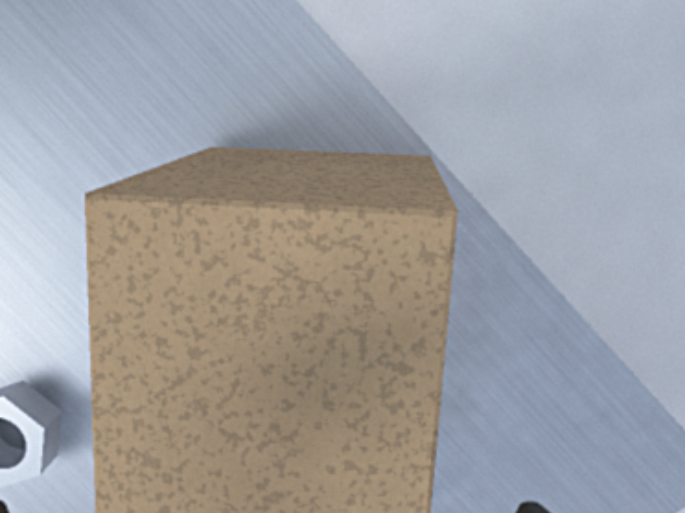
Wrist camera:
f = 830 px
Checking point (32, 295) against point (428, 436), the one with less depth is point (428, 436).
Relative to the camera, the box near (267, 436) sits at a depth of 13 centimeters.
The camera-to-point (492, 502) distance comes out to 24 centimeters.
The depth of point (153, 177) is 15 centimeters.
